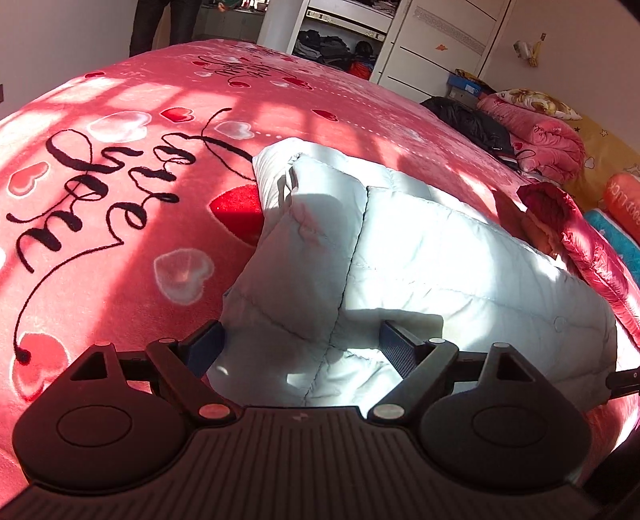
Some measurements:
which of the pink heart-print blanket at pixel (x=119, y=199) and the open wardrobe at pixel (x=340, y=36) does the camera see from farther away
It would be the open wardrobe.
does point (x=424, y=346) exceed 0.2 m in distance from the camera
No.
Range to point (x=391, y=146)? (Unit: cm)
Approximately 51.8 cm.
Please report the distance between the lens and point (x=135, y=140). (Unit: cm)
The depth is 28.4 cm.
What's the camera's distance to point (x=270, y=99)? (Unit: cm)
I'd say 49.1 cm.
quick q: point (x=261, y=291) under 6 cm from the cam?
No.
